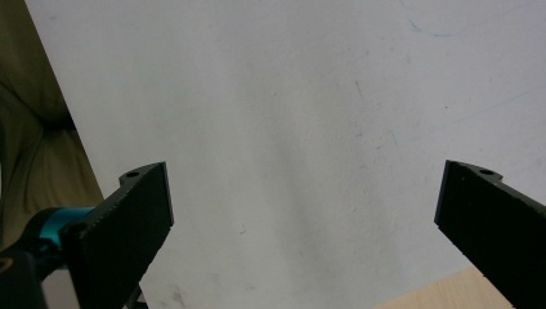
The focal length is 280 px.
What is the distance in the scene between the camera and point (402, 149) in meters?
0.24

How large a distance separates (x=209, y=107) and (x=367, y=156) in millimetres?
140

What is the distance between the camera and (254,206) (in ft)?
0.77

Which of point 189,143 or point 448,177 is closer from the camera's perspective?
point 448,177

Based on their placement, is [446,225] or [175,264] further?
[175,264]

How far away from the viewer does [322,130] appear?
0.24m

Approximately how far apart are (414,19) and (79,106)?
29.4cm

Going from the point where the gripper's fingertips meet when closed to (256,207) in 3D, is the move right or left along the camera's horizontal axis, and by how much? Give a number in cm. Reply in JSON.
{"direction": "left", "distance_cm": 2.2}

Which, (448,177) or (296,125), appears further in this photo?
(296,125)

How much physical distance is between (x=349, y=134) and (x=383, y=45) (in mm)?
82

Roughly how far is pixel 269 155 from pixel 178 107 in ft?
0.28

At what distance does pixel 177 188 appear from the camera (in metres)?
0.23

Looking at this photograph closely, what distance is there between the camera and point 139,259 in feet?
0.26

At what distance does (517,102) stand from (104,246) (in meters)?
0.31

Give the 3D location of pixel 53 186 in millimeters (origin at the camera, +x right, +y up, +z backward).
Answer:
(-272, -38, -345)

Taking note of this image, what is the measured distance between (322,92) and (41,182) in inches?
14.06

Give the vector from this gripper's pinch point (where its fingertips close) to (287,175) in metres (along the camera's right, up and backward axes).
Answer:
(0.004, -0.009, -0.123)

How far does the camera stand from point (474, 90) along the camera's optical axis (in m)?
0.24

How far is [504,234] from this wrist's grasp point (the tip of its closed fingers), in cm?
6.6

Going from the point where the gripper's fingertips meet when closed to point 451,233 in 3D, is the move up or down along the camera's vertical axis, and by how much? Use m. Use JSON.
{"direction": "down", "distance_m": 0.017}

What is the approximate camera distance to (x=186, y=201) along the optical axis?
0.767 feet

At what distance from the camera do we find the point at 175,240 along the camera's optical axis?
0.23m

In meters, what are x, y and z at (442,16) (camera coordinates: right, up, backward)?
(0.147, 0.120, -0.239)

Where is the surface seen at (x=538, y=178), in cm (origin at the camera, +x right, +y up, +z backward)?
(23.1, -2.0, -24.0)

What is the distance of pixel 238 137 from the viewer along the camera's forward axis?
0.770 ft
